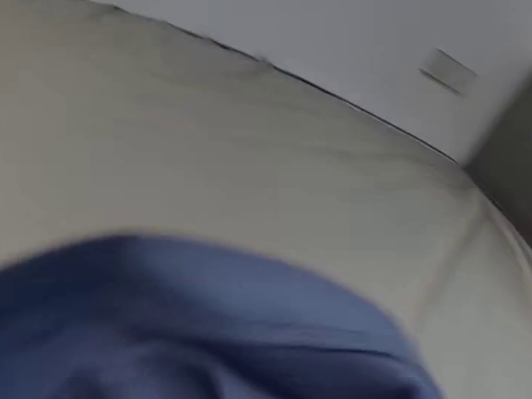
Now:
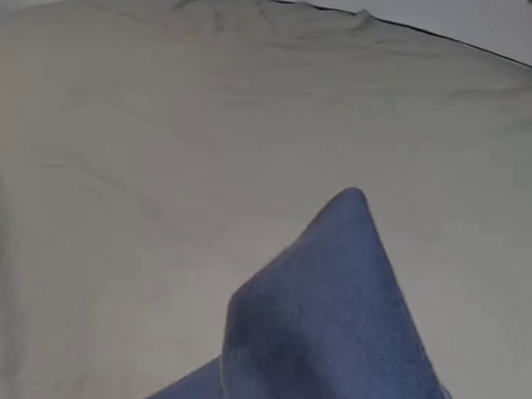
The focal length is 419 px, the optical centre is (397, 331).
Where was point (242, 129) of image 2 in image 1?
[98, 159]
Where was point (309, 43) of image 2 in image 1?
[195, 81]
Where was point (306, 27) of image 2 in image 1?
[200, 64]
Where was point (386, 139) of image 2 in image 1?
[232, 188]
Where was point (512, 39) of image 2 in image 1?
[399, 106]
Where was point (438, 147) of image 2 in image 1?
[281, 203]
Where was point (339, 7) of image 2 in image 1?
[241, 48]
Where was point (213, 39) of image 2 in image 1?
[108, 60]
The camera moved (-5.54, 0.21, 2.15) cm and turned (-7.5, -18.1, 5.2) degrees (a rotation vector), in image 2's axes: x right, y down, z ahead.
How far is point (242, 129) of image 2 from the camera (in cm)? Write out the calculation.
Same point in image 1: (98, 159)
Lens distortion: too large to triangulate
Depth: about 40.7 cm
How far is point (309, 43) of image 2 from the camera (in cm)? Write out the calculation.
Same point in image 1: (195, 81)
Lens distortion: too large to triangulate
Depth: about 67.7 cm
